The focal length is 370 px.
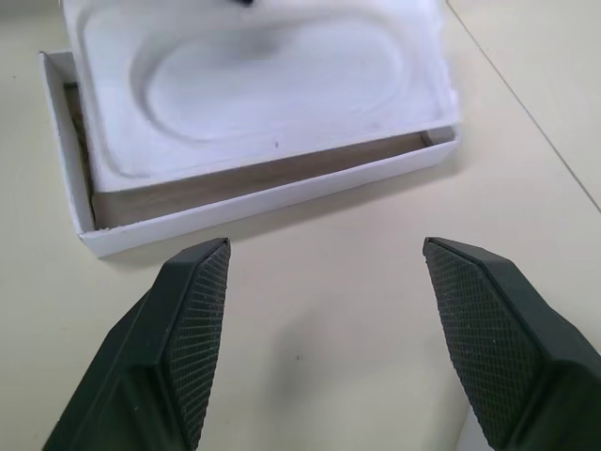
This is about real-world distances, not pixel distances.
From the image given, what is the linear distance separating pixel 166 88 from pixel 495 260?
0.141 m

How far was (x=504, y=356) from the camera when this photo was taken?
6.5cm

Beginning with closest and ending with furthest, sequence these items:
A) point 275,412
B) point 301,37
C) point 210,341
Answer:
point 210,341, point 275,412, point 301,37

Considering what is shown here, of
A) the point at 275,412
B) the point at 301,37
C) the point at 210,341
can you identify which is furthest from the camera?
the point at 301,37

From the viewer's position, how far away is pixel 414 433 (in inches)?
5.46

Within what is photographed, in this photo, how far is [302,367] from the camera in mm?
142

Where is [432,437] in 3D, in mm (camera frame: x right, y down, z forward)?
(52, 80, 139)

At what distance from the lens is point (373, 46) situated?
189 mm

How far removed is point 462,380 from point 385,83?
0.152 metres

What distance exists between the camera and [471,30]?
272 mm

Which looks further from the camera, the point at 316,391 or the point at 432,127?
the point at 432,127

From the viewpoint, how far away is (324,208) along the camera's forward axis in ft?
0.587

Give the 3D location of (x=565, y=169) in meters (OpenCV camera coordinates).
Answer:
(0.168, -0.034, 0.227)

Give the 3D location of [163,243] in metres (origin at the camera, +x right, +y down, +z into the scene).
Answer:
(-0.055, 0.008, 0.156)

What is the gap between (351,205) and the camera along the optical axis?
0.182 meters

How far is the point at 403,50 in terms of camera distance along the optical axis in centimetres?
19.3

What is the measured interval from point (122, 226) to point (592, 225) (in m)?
0.248

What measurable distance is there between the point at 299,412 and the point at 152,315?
0.303 ft

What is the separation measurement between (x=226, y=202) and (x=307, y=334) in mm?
62

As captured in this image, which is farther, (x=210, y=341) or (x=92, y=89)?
(x=92, y=89)

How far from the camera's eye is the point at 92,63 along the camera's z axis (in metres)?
0.149
